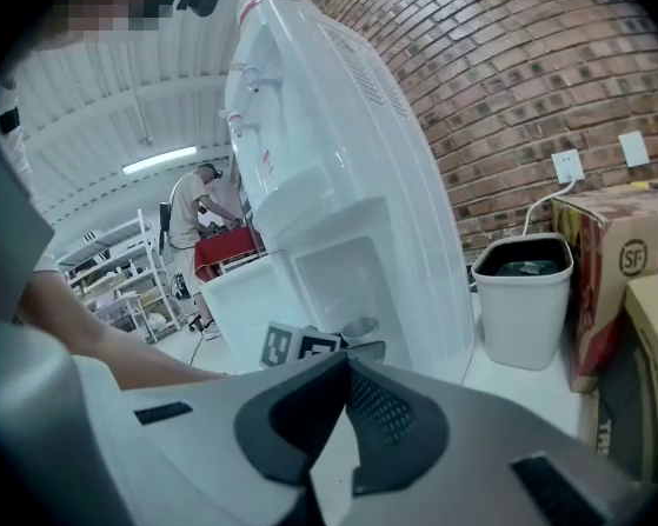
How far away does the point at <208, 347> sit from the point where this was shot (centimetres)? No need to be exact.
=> Approx. 109 cm.
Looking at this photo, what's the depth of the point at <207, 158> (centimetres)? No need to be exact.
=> Approx. 275 cm.
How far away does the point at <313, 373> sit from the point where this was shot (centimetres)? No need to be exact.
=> Approx. 8 cm.
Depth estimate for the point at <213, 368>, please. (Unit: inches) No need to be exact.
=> Approx. 30 in.
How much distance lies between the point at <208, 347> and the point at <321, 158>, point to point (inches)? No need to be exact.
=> Approx. 58 in.
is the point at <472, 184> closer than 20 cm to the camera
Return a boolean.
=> False
